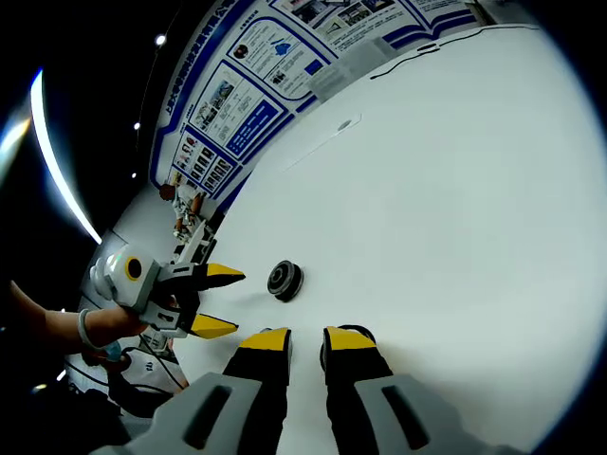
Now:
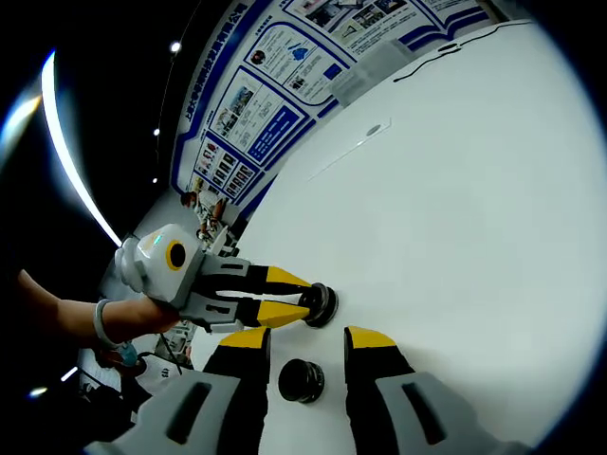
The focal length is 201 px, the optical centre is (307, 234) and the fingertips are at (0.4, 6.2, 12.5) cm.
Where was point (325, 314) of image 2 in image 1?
[291, 287]
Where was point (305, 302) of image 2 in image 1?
[274, 278]
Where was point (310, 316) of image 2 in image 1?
[278, 289]
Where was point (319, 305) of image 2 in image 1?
[286, 279]
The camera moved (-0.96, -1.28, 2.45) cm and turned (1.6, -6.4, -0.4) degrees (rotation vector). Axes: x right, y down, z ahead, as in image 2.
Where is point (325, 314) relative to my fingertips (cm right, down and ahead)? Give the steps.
Match in image 1: (291, 287)
Lens distortion: too large to triangulate
Depth ≈ 17.6 cm
Right of the camera ≈ 1.7 cm
Down from the camera ≈ 7.4 cm
From the fingertips = (right, down, depth) - fingertips = (1.7, 7.4, 17.6) - (0.4, 6.2, 12.5) = (1.3, 1.2, 5.1) cm
Would the fingertips close on that exact spot? no
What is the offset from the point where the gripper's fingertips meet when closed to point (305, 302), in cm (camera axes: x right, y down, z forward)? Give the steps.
Match in image 1: (274, 278)
Lens distortion: too large to triangulate
Depth ≈ 19.0 cm
Right of the camera ≈ -0.1 cm
Down from the camera ≈ 6.7 cm
From the fingertips = (right, down, depth) - fingertips = (-0.1, 6.7, 19.0) - (0.4, 6.2, 12.5) = (-0.5, 0.5, 6.5) cm
Would the fingertips close on that exact spot? no
